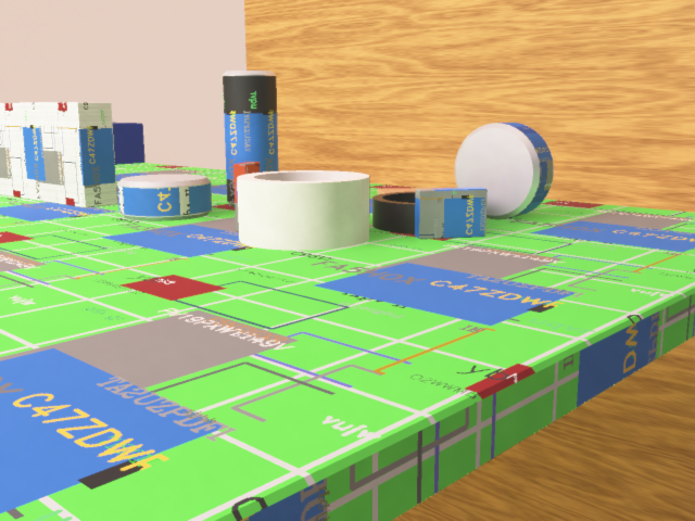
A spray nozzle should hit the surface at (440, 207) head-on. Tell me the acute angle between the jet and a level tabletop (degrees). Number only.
0
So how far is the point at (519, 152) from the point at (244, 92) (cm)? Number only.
27
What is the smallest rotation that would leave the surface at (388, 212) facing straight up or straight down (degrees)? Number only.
90
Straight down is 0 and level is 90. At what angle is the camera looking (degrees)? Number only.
78
